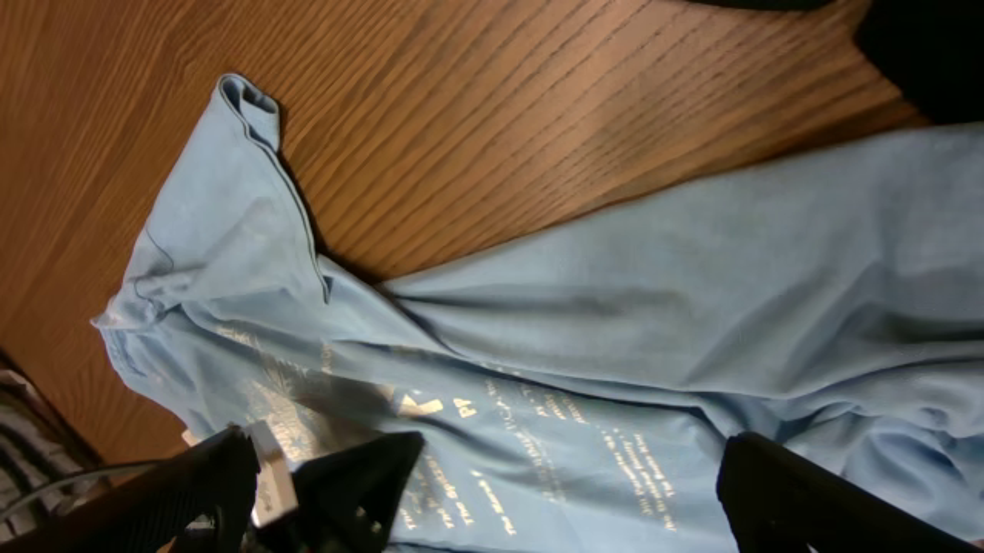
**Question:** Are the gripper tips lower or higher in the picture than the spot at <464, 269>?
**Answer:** Lower.

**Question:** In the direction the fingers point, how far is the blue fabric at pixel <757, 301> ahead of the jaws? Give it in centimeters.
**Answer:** 14.0 cm.

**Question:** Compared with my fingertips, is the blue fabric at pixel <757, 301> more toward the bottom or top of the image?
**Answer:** Top.

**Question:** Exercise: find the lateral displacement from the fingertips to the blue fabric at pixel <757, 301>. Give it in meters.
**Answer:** Right: 0.128 m.

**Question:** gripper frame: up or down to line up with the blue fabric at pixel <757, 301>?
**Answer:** Down.

